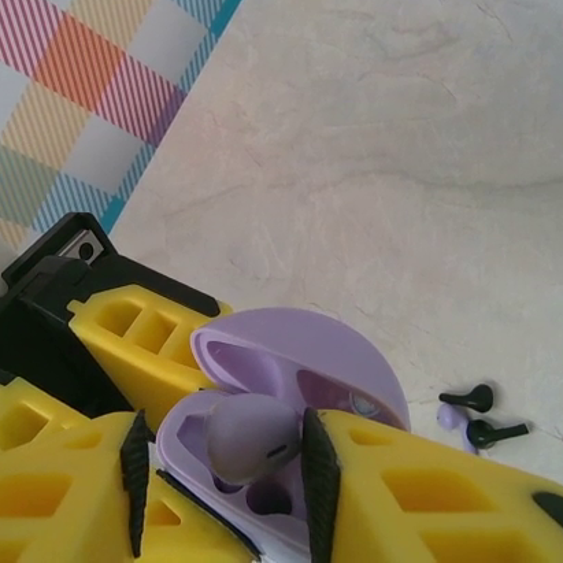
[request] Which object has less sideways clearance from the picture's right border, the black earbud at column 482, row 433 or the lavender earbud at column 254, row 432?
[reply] the black earbud
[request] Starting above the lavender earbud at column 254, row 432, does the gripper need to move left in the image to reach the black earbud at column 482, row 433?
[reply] no
